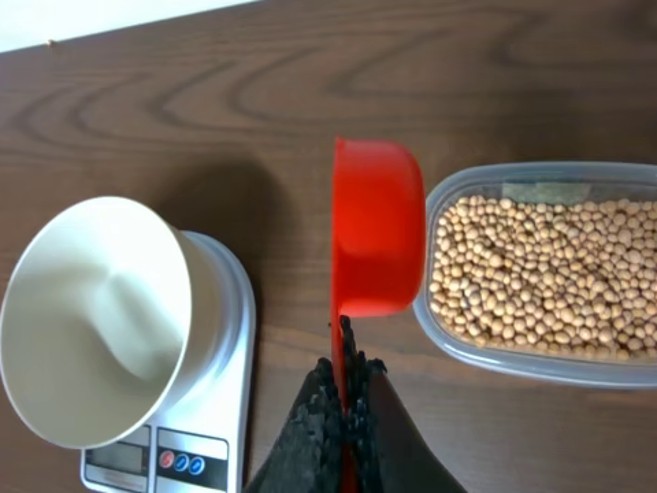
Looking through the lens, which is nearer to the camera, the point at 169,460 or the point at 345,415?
the point at 345,415

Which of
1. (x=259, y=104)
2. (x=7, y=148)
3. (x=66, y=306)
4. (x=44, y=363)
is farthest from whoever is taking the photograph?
(x=7, y=148)

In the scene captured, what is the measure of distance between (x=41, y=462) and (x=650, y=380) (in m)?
0.49

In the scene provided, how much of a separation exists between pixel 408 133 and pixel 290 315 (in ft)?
0.58

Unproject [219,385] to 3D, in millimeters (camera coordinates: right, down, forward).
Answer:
(-84, 108, 345)

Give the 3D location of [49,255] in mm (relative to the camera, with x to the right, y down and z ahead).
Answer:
(-214, 7, 341)

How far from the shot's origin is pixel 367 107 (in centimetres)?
37.7

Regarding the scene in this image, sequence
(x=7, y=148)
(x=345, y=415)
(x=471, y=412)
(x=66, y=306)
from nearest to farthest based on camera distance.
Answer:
(x=345, y=415) → (x=471, y=412) → (x=66, y=306) → (x=7, y=148)

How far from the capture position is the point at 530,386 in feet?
0.97

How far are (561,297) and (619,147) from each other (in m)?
0.14

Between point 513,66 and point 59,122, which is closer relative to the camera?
point 513,66

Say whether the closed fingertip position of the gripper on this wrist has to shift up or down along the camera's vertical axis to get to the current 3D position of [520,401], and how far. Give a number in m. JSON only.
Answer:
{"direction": "down", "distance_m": 0.070}

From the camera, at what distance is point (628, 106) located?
0.31 meters

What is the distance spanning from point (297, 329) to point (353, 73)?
0.23m

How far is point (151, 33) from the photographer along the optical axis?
1.568 ft

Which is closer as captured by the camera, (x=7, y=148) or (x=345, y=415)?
(x=345, y=415)

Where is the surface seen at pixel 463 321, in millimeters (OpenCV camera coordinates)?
(78, 43, 256)

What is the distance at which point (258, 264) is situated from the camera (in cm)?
38.0

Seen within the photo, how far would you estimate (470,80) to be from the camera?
352mm

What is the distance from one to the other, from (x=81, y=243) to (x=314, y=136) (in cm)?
20.8

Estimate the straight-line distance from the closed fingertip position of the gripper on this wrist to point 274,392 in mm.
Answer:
275

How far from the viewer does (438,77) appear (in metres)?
0.36

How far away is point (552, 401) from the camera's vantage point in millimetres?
290

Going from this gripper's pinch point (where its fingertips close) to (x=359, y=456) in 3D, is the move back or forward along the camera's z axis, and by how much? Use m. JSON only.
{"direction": "back", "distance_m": 0.029}

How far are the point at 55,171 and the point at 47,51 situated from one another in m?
0.17

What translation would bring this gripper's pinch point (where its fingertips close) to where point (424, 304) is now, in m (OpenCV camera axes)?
(0.055, -0.001, 0.164)

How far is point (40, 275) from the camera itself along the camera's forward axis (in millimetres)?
342
